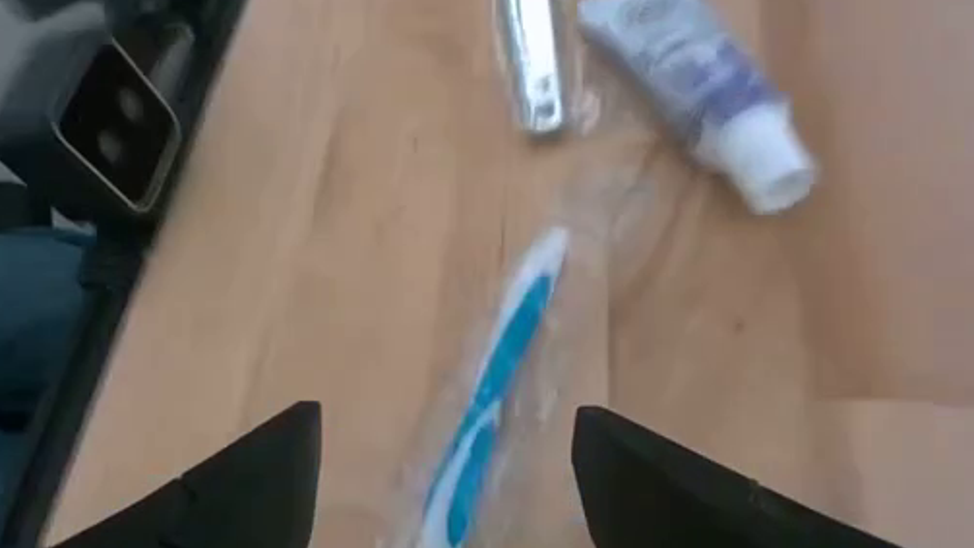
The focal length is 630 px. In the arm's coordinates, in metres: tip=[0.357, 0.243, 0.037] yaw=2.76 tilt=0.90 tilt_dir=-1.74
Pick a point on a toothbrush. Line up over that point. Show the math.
Toothbrush: pixel (452, 500)
Spot straight below the gripper: (497, 494)
Gap right in the picture ≈ -0.011 m
Gap up in the picture ≈ -0.002 m
Picture right, in the arm's axes = (cos(yaw), sin(yaw)) = (cos(2.76), sin(2.76)) = (-0.928, 0.372)
Picture up, in the arm's axes = (-sin(yaw), cos(yaw)) = (-0.372, -0.928)
Move = gap right × picture right + gap up × picture up = -0.011 × (-0.928, 0.372) + (-0.002) × (-0.372, -0.928) = (0.011, -0.002) m
Target = tip + move = (0.357, 0.243) + (0.011, -0.002) = (0.368, 0.241) m
Length of the move = √(0.011² + (-0.002)²) = 0.011 m
Lined up before moving (within 0.02 m)? 0.011 < 0.02, so yes
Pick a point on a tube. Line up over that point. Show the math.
Tube: pixel (649, 22)
Spot straight below the gripper: (497, 494)
Gap right in the picture ≈ 0.057 m
Gap up in the picture ≈ 0.136 m
Picture right, in the arm's axes = (cos(yaw), sin(yaw)) = (cos(2.76), sin(2.76)) = (-0.928, 0.372)
Picture up, in the arm's axes = (-sin(yaw), cos(yaw)) = (-0.372, -0.928)
Move = gap right × picture right + gap up × picture up = 0.057 × (-0.928, 0.372) + 0.136 × (-0.372, -0.928) = (-0.103, -0.105) m
Target = tip + move = (0.357, 0.243) + (-0.103, -0.105) = (0.254, 0.138) m
Length of the move = √((-0.103)² + (-0.105)²) = 0.147 m
Lined up before moving (within 0.02 m)? 0.147 ≥ 0.02, so no
